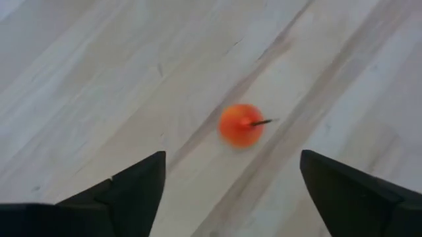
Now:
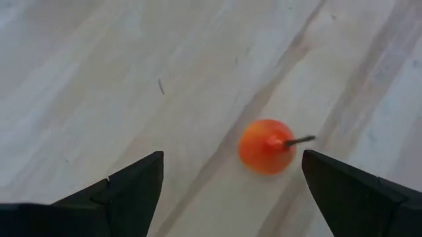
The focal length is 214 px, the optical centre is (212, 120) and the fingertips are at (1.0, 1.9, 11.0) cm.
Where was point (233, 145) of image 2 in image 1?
[216, 121]
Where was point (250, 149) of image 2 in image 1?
[227, 126]
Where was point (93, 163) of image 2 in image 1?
[102, 127]
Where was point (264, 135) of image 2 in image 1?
[238, 117]
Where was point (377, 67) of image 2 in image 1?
[343, 68]
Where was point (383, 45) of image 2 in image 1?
[352, 48]
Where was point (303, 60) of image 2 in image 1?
[283, 56]
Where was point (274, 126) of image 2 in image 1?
[248, 110]
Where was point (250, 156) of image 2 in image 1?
[227, 132]
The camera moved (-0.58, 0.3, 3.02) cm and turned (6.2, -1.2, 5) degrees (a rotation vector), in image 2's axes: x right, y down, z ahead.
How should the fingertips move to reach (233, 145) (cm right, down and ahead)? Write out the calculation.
In image 1: (216, 121)
Lens distortion: small
Without the rotation = (216, 121) rotated by (-6.2, 1.2, -5) degrees = (222, 144)
Parallax in x = 222 - 233 = -11 px
Pixels from centre = 222 - 212 = 10 px
Depth = (focal length * move right - pixels from centre * move ahead) / parallax = (214 * (-0.58) - 10 * 3.02) / (-11) = (-124.12 - 30.2) / (-11) = -154.32 / (-11) = 14.0 cm
Right of the camera = (x - centre x) * depth / focal length = (233 - 212) * 14.0 / 214 = 1.4 cm
Down from the camera = (y - centre y) * depth / focal length = (145 - 120) * 14.0 / 214 = 1.6 cm
From the fingertips = (right, down, depth) - fingertips = (1.4, 1.6, 14.0) - (1.0, 1.9, 11.0) = (0.4, -0.3, 3.0) cm
Would the fingertips close on that exact spot? no
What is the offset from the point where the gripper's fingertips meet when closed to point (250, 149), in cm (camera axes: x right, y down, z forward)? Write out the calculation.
In image 1: (227, 126)
Lens distortion: small
Without the rotation = (227, 126) rotated by (-6.2, 1.2, -5) degrees = (233, 148)
Parallax in x = 233 - 250 = -17 px
Pixels from centre = 233 - 212 = 21 px
Depth = (focal length * move right - pixels from centre * move ahead) / parallax = (214 * (-0.58) - 21 * 3.02) / (-17) = (-124.12 - 63.42) / (-17) = -187.54 / (-17) = 11.0 cm
Right of the camera = (x - centre x) * depth / focal length = (250 - 212) * 11.0 / 214 = 2.0 cm
Down from the camera = (y - centre y) * depth / focal length = (149 - 120) * 11.0 / 214 = 1.5 cm
From the fingertips = (right, down, depth) - fingertips = (2.0, 1.5, 11.0) - (1.0, 1.9, 11.0) = (1.0, -0.4, 0.0) cm
Would the fingertips close on that exact spot? yes
